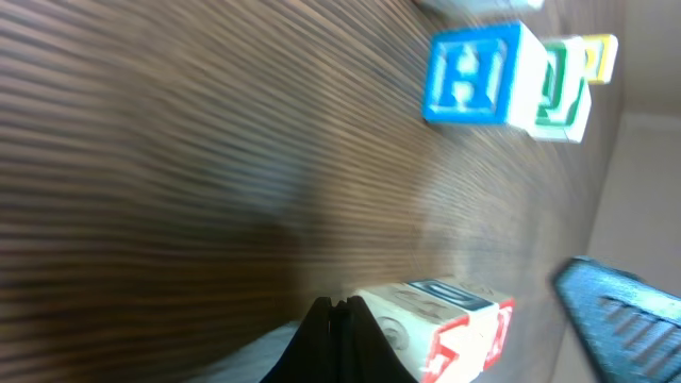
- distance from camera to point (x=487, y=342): 5 inches
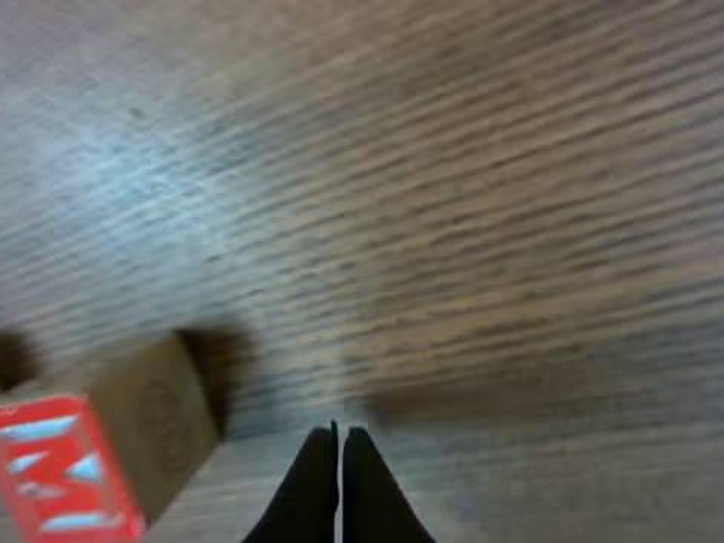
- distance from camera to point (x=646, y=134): 3 inches
